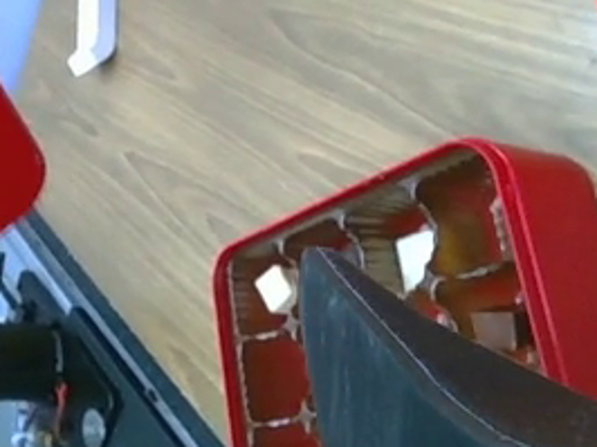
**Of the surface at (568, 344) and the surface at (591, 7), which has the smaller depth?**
The nearer one is the surface at (568, 344).

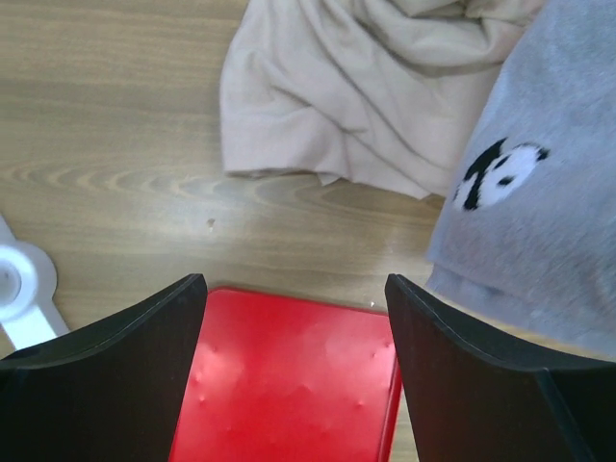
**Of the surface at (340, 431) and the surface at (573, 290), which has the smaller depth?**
The nearer one is the surface at (573, 290).

